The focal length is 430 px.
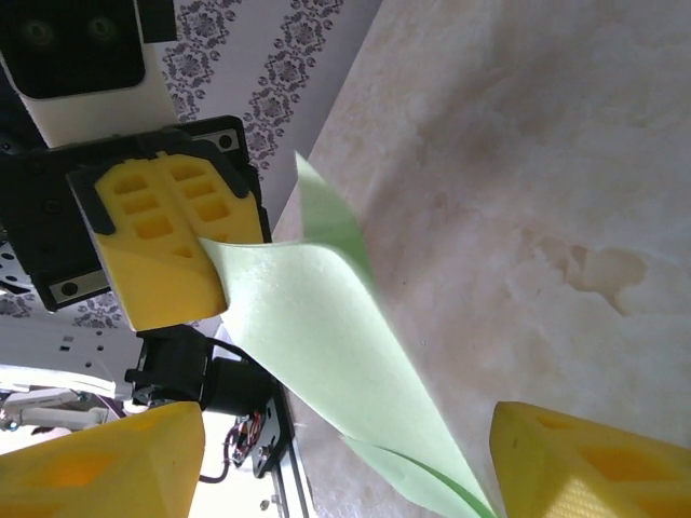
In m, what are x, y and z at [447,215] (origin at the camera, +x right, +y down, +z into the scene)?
(0.076, -0.036, 0.319)

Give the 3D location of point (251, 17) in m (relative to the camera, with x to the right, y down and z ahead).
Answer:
(-0.138, -0.360, 0.616)

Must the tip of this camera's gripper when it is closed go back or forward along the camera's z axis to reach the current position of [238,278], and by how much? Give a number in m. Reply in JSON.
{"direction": "forward", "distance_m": 0.022}

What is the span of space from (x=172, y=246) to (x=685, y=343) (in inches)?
7.55

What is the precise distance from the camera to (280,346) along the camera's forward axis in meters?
0.122

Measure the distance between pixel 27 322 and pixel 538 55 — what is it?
49.7 centimetres

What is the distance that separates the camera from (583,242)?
215mm

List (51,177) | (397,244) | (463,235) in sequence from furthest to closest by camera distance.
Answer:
(397,244) → (463,235) → (51,177)

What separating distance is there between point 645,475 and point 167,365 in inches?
17.23

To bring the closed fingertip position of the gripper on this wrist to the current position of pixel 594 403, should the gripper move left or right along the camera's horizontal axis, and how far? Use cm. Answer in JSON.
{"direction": "right", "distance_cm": 11.0}

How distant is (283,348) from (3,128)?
18.0 cm

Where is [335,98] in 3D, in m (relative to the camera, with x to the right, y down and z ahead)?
(-0.017, -0.270, 0.695)

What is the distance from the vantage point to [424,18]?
456 millimetres

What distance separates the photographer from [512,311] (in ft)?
0.790

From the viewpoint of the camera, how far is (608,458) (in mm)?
71

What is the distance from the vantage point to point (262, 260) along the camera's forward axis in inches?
4.10

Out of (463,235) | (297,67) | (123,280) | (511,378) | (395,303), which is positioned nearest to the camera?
(123,280)

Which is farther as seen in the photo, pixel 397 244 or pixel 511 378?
pixel 397 244

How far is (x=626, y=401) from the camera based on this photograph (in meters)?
0.176

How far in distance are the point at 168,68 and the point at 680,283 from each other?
26.03 inches

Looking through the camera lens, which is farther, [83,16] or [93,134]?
[93,134]

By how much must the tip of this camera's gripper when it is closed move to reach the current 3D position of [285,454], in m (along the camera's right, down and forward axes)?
(-0.060, 0.154, 0.325)

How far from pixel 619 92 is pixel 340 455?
311 millimetres

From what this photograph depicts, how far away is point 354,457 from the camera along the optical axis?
322mm

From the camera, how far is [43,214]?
0.156m

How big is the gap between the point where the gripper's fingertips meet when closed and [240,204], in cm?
8.2
